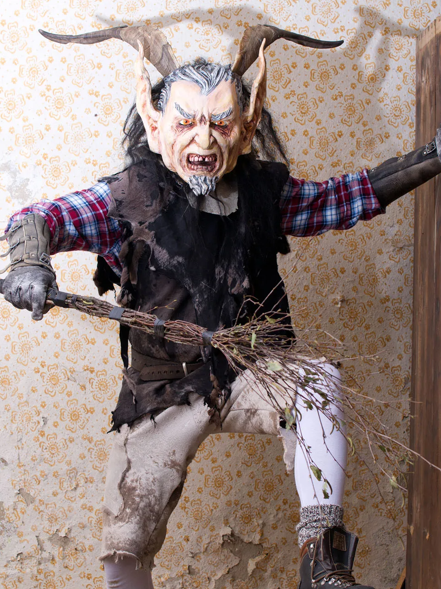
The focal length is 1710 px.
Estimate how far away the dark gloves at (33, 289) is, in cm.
408.0
